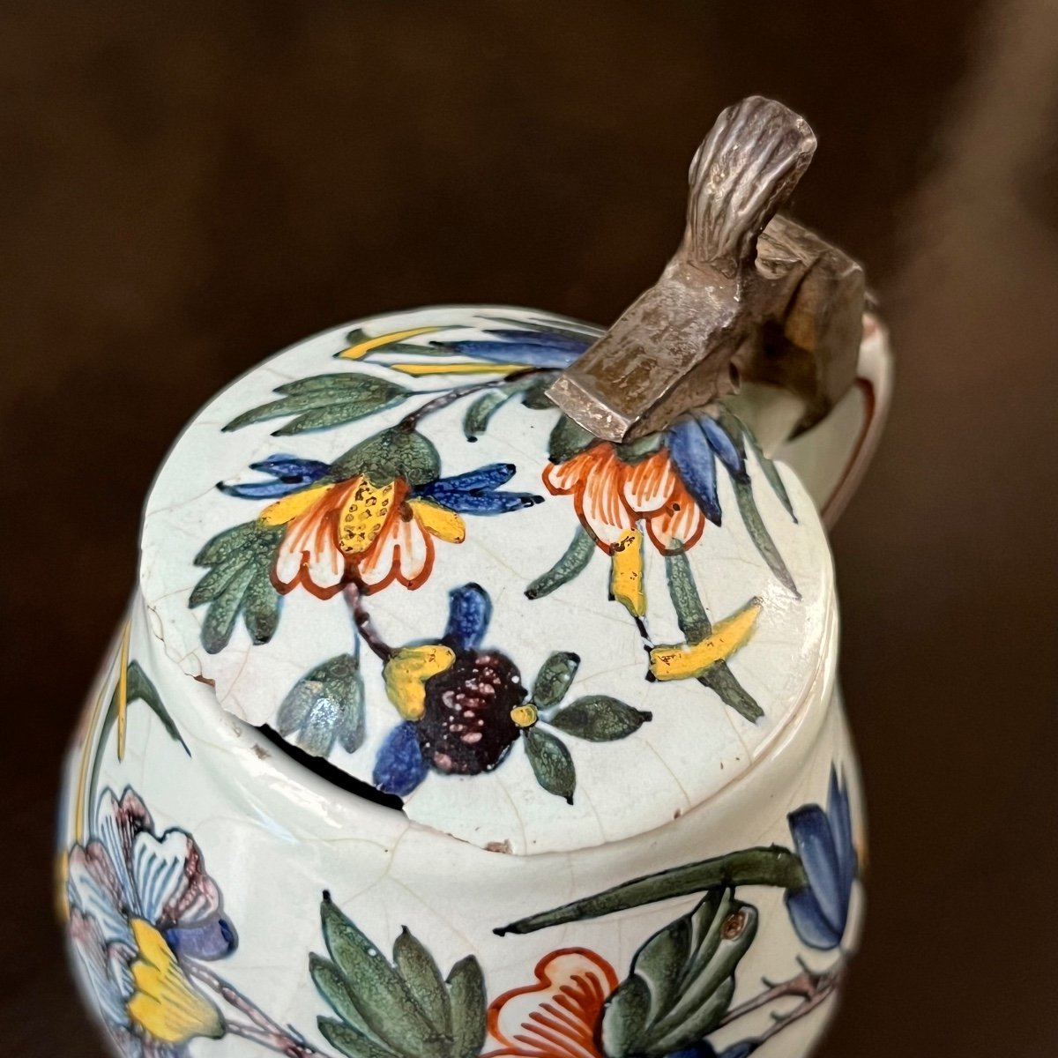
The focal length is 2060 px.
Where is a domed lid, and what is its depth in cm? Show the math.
Pixel: (490, 581)
Endpoints: (157, 480), (823, 676)
Size in the image = √((823 − 157)² + (676 − 480)²) = 694 px
True size ≈ 6.4 cm
Distance from the camera = focal length × true size ÷ size in the image = 2060 × 6.4 ÷ 694 = 19.0 cm
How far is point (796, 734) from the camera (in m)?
0.191
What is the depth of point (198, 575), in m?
0.191
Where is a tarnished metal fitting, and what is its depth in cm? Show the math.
Pixel: (729, 295)
Endpoints: (634, 438), (815, 137)
Size in the image = √((815 − 634)² + (438 − 137)²) = 351 px
True size ≈ 3.4 cm
Distance from the camera = focal length × true size ÷ size in the image = 2060 × 3.4 ÷ 351 = 20.0 cm
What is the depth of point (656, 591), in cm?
19.0
